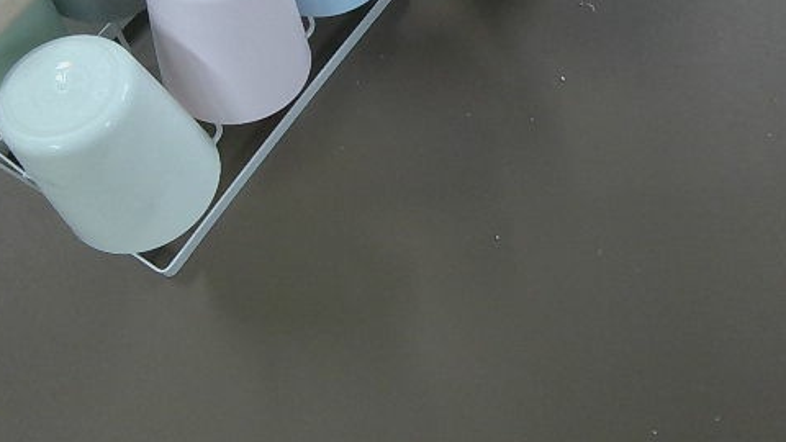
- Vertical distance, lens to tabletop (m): 0.437
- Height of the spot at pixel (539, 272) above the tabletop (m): 0.000
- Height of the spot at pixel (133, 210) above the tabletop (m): 0.116
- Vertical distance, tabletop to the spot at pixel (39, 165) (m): 0.152
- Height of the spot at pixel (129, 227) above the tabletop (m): 0.108
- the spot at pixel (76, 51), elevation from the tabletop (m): 0.159
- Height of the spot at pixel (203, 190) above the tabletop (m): 0.096
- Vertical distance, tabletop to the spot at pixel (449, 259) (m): 0.000
